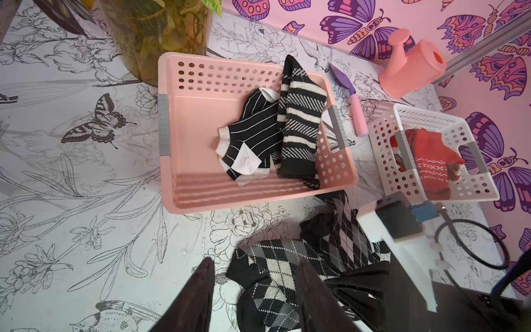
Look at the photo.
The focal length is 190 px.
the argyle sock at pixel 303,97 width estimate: 0.085 metres
